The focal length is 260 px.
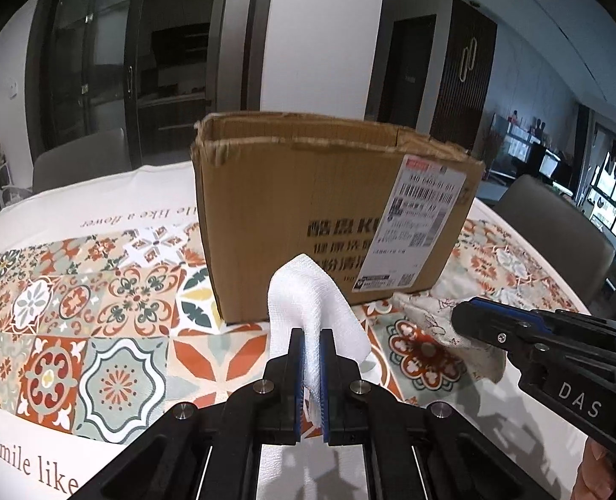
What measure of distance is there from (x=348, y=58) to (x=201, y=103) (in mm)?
2174

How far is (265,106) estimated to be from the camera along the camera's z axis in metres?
1.210

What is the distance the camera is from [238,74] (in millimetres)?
1163

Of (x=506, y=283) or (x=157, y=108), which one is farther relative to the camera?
(x=157, y=108)

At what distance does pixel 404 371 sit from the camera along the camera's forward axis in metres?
0.190

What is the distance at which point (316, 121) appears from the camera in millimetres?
265

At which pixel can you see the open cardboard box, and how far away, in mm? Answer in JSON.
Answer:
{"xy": [297, 211], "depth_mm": 163}

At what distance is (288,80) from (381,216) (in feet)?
4.245

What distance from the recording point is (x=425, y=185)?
17.8 cm

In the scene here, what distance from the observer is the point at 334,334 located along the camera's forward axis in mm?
138

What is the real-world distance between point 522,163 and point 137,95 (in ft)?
16.928

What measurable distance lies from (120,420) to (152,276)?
0.524ft

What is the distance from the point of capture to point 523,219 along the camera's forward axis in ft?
1.576

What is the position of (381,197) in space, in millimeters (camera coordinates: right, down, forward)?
(51, -37, 174)

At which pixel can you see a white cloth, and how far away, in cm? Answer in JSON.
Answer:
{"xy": [310, 300], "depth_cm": 13.9}

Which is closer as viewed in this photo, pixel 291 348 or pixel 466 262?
pixel 291 348

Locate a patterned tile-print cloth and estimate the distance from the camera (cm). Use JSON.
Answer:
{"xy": [102, 322], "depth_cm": 19.1}

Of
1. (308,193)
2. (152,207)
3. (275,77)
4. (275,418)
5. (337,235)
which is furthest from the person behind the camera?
(275,77)

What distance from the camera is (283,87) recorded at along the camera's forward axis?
1163 mm

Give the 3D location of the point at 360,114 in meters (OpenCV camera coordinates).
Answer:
(0.295, -0.778, 1.330)
